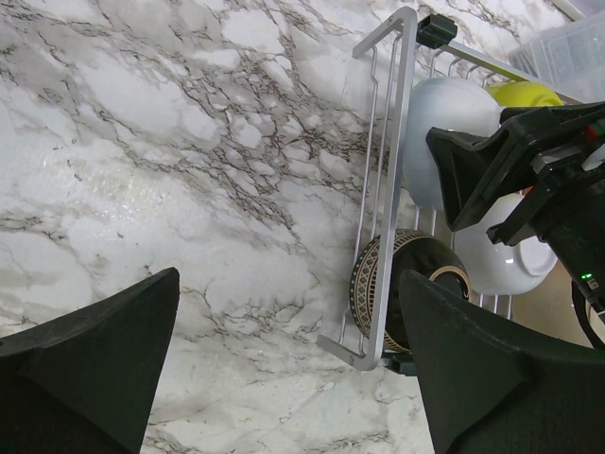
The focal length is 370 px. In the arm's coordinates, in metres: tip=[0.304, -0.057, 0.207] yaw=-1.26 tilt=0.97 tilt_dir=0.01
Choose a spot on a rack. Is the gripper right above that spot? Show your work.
Rack: pixel (433, 33)
Going straight down, the gripper lands at: (211, 261)
Offset right in the picture ~ 0.175 m
Offset up in the picture ~ 0.197 m
Picture right, in the arm's axes = (cos(yaw), sin(yaw)) = (cos(-1.26), sin(-1.26)) = (0.306, -0.952)
Picture up, in the arm's axes = (-sin(yaw), cos(yaw)) = (0.952, 0.306)
Move = offset right * picture right + offset up * picture up = 0.175 * (0.306, -0.952) + 0.197 * (0.952, 0.306) = (0.241, -0.106) m
New position = tip + move = (0.304, -0.057) + (0.241, -0.106) = (0.545, -0.163) m
Length of the move = sqrt(0.241**2 + (-0.106)**2) = 0.263 m
Lined up (within 0.02 m)? 0.263 >= 0.02, so no
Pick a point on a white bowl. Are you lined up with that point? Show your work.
White bowl: pixel (498, 269)
Going straight down, the gripper lands at: (211, 261)
Offset right in the picture ~ 0.248 m
Offset up in the picture ~ -0.010 m
Picture right, in the arm's axes = (cos(yaw), sin(yaw)) = (cos(-1.26), sin(-1.26)) = (0.306, -0.952)
Picture up, in the arm's axes = (-sin(yaw), cos(yaw)) = (0.952, 0.306)
Move = offset right * picture right + offset up * picture up = 0.248 * (0.306, -0.952) + (-0.010) * (0.952, 0.306) = (0.066, -0.239) m
New position = tip + move = (0.304, -0.057) + (0.066, -0.239) = (0.370, -0.296) m
Length of the move = sqrt(0.066**2 + (-0.239)**2) = 0.248 m
Lined up (within 0.02 m)? 0.248 >= 0.02, so no
